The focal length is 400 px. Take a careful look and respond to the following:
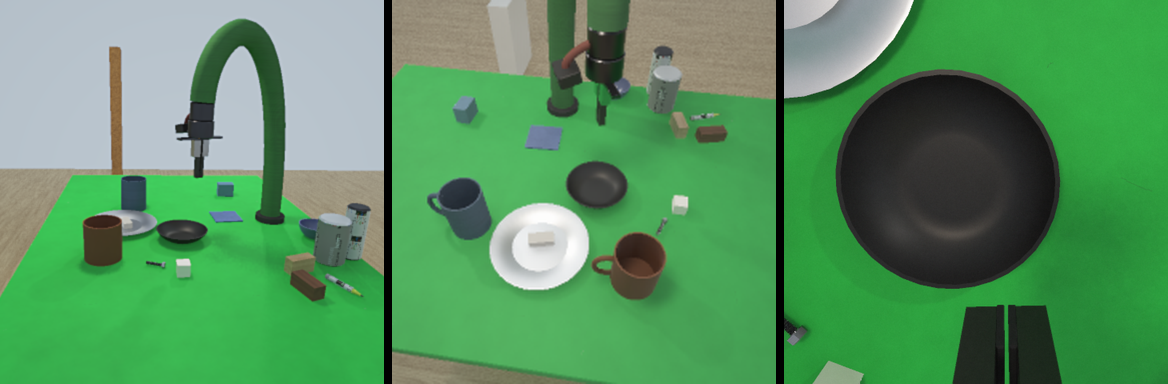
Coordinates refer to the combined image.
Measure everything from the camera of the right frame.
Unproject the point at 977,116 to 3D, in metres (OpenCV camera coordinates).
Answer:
(0.002, -0.049, 0.260)

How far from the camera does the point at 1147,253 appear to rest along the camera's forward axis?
0.915ft

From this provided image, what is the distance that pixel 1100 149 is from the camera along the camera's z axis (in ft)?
0.871

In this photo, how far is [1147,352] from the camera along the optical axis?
29.6 cm

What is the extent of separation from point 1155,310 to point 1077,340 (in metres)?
0.063

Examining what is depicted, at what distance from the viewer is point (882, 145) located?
0.265 metres

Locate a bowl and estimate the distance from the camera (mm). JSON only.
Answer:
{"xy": [947, 178], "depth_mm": 274}

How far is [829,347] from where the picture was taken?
1.027 feet

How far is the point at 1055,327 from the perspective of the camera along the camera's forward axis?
0.973ft

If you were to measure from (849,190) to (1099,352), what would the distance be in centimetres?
21.5

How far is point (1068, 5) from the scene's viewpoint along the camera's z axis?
24.8 cm

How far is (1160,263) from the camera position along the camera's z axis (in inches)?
11.01

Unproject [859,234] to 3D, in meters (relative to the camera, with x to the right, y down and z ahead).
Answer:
(-0.073, 0.027, 0.260)
